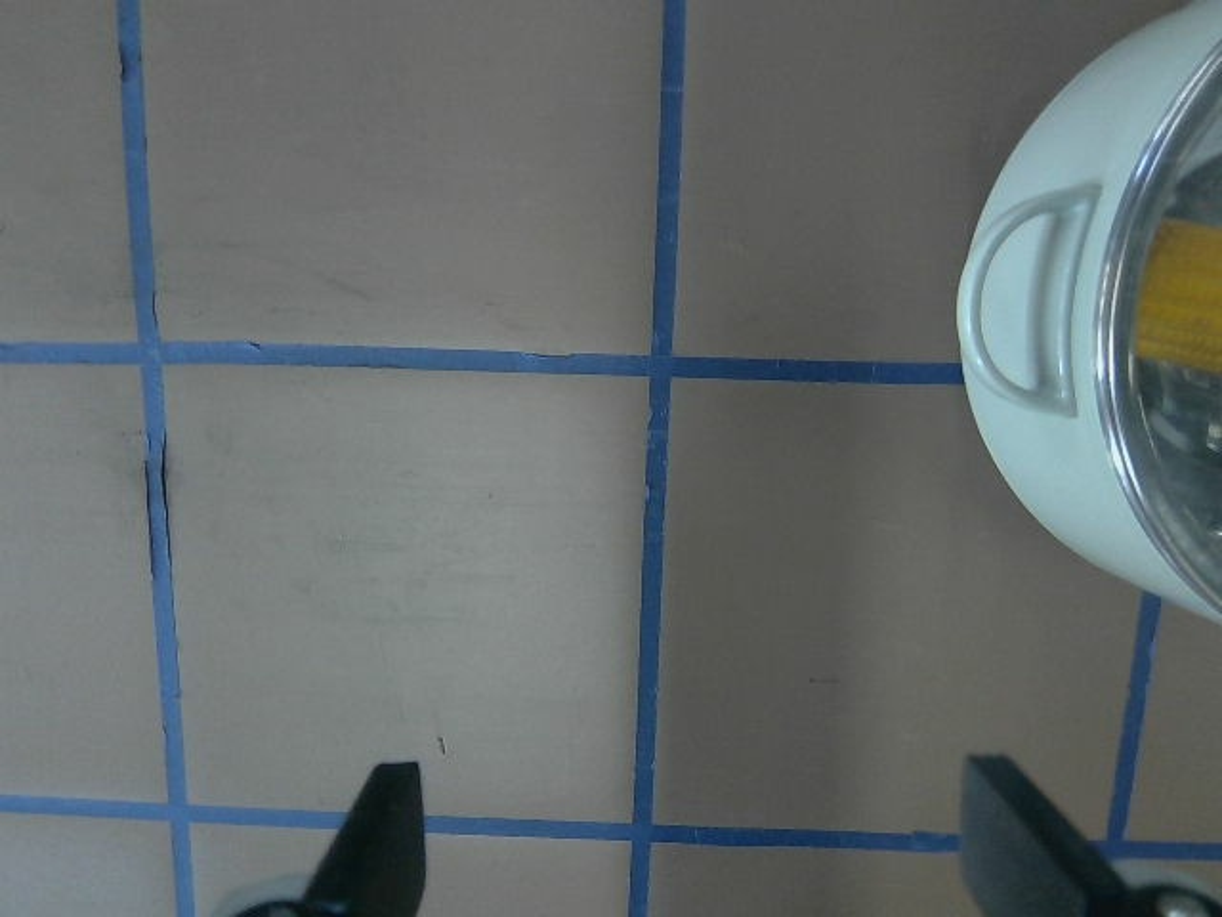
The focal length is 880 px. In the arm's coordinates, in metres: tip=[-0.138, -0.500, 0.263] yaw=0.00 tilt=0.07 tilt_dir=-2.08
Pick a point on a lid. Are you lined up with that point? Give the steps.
Lid: pixel (1159, 316)
Where the gripper would land: (661, 490)
Gap right in the picture: about 0.175 m
Gap up in the picture: about 0.081 m
Picture right, in the arm's axes = (cos(yaw), sin(yaw)) = (cos(0.00), sin(0.00)) = (1.000, 0.000)
Picture up, in the arm's axes = (-sin(yaw), cos(yaw)) = (0.000, 1.000)
Move = gap right * picture right + gap up * picture up = 0.175 * (1.000, 0.000) + 0.081 * (0.000, 1.000) = (0.175, 0.081) m
New position = tip + move = (-0.138, -0.500) + (0.175, 0.081) = (0.037, -0.419) m
Length of the move = sqrt(0.175^2 + 0.081^2) = 0.193 m
Lined up (within 0.02 m)? 0.193 >= 0.02, so no
